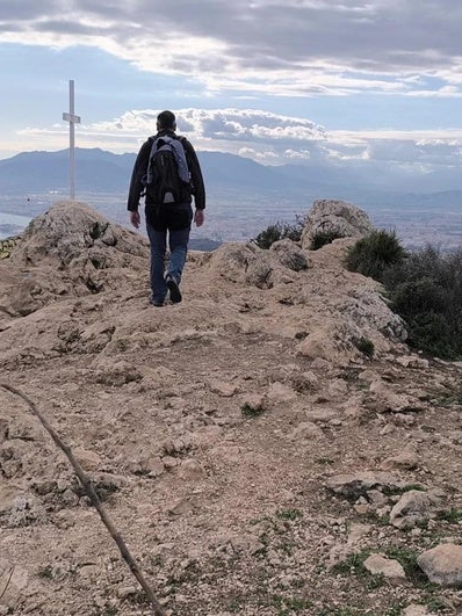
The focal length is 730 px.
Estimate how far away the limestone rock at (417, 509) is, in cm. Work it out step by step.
Edges: (391, 509), (440, 509)
Actual span ≈ 28.2 cm
Apparent span = 440 - 391 = 49 px
Distance from the camera = focal length × actual span / apparent span = 730 × 28.2 / 49 = 420.1 cm
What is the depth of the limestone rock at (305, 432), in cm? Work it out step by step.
Edges: (291, 434), (324, 434)
Actual span ≈ 24.6 cm
Apparent span = 324 - 291 = 33 px
Distance from the camera = focal length × actual span / apparent span = 730 × 24.6 / 33 = 544.2 cm
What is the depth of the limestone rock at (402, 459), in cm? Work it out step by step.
Edges: (381, 463), (419, 463)
Actual span ≈ 26.0 cm
Apparent span = 419 - 381 = 38 px
Distance from the camera = focal length × actual span / apparent span = 730 × 26.0 / 38 = 499.5 cm
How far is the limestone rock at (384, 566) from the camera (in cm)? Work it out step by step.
Edges: (363, 561), (405, 572)
Actual span ≈ 21.8 cm
Apparent span = √((405 - 363)² + (572 - 561)²) = 43 px
Distance from the camera = focal length × actual span / apparent span = 730 × 21.8 / 43 = 370.1 cm
